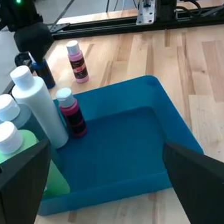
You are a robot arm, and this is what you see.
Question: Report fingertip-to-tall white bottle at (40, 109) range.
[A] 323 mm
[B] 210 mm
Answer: [B] 210 mm

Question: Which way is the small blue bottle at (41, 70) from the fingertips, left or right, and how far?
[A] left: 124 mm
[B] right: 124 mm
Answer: [A] left: 124 mm

